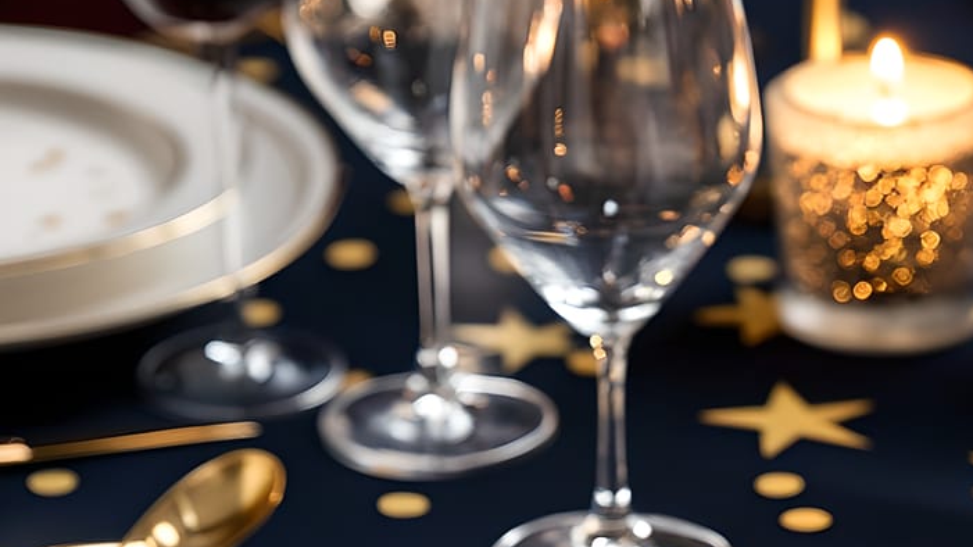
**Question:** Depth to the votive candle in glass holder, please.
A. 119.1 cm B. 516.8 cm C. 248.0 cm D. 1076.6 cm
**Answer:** A.

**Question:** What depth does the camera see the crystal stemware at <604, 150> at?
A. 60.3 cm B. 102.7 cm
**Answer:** B.

